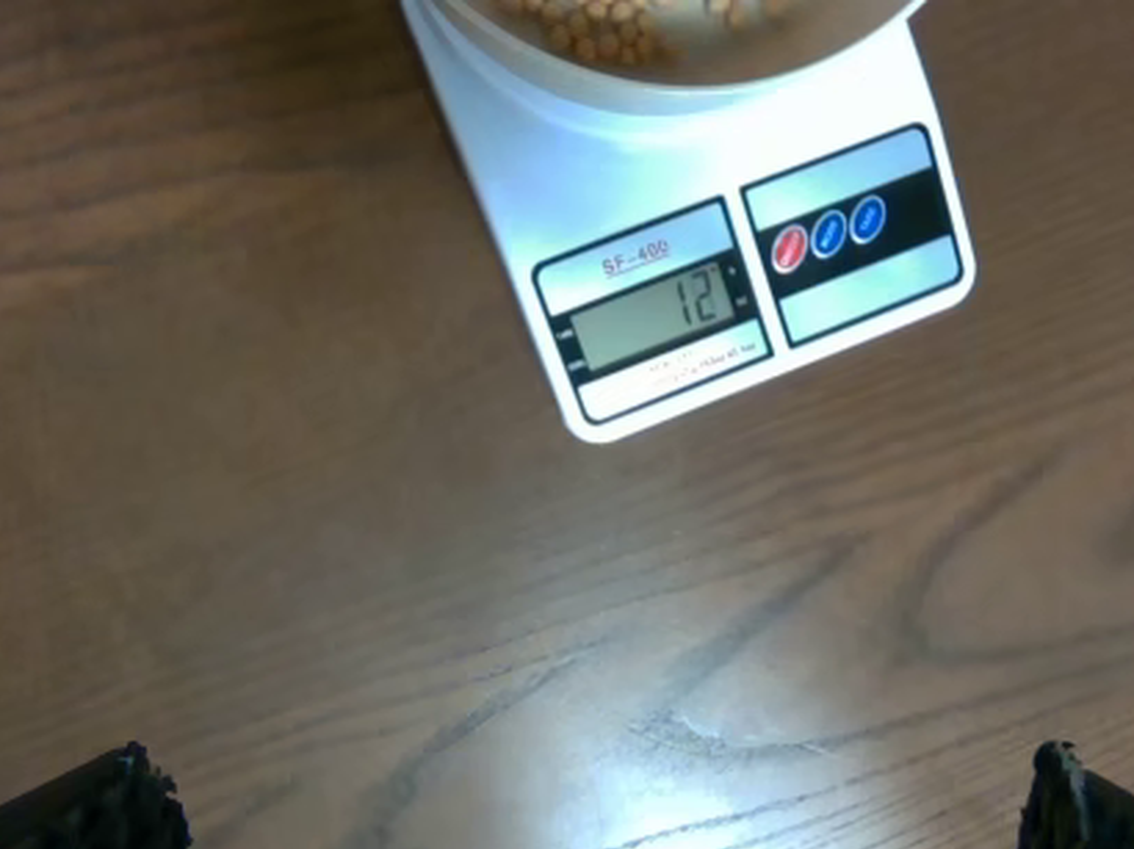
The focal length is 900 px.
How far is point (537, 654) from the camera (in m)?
0.315
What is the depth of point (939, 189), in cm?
29.9
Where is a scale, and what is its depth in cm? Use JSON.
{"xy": [731, 233], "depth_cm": 29.1}
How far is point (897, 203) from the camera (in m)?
0.297
